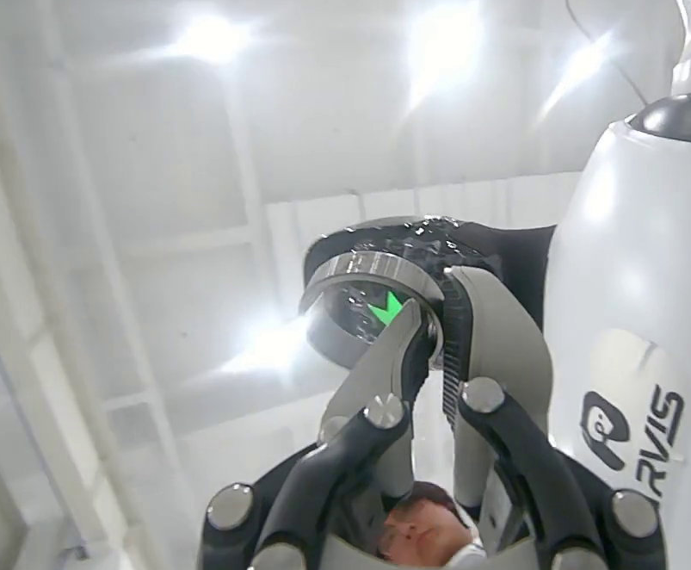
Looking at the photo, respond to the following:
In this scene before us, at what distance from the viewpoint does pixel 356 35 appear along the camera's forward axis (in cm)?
264.4

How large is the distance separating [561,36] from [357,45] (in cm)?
162.6

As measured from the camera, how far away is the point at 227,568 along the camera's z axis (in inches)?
2.72

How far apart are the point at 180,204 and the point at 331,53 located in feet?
4.629

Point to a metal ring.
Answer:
[356, 274]

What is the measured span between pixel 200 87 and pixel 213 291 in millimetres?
1316

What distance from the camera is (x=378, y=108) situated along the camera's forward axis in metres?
2.800

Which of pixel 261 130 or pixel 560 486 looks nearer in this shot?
pixel 560 486

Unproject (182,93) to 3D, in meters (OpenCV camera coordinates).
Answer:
(-0.922, -1.168, 2.678)

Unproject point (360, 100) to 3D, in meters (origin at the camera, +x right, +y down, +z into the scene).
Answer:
(0.144, -1.309, 2.774)

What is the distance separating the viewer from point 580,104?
2872 mm

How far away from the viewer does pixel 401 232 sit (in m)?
0.380

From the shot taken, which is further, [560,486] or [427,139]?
[427,139]

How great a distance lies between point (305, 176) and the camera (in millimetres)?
2906

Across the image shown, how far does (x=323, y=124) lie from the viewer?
2.807 metres

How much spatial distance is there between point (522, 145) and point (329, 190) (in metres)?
1.646

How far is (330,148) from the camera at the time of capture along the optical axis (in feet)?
9.390
